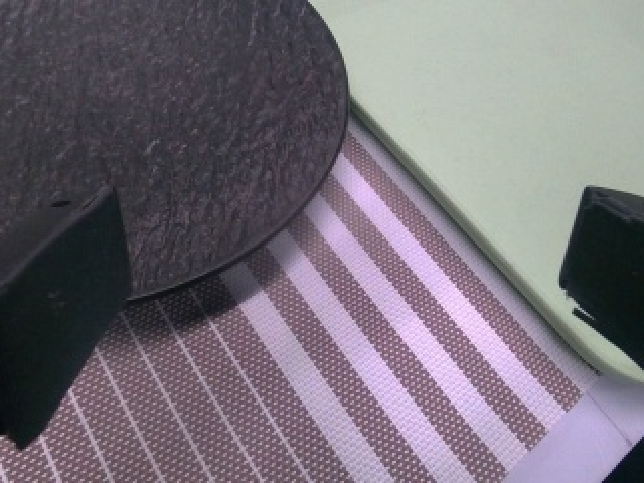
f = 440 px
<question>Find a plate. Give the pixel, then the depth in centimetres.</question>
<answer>x=111, y=121, 19.0 centimetres</answer>
